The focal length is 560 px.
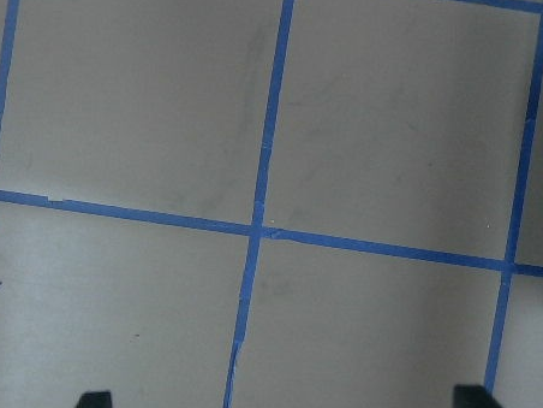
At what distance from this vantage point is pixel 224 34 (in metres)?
0.501

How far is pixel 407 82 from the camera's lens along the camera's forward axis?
517 millimetres

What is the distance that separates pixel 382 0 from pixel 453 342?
32.4 centimetres

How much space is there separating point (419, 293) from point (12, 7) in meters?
0.455

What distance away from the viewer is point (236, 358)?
518mm

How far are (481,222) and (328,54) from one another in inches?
8.29

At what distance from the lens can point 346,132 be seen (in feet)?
1.688

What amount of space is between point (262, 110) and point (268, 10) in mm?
91

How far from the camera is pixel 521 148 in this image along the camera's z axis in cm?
52.8

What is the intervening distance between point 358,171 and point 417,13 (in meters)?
0.154

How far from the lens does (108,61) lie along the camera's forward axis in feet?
1.621

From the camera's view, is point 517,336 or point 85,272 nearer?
point 85,272

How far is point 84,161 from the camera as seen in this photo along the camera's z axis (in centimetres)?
49.7

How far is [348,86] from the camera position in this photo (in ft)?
1.681

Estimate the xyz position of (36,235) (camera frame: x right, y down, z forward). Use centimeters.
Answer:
(-21.4, 2.9, 49.7)

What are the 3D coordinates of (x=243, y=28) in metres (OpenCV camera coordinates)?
(-0.026, -0.160, 0.502)

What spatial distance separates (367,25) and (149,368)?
0.374 m

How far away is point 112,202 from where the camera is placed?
501 millimetres

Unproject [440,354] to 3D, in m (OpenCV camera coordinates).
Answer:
(0.158, 0.141, 0.533)

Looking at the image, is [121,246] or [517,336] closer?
[121,246]
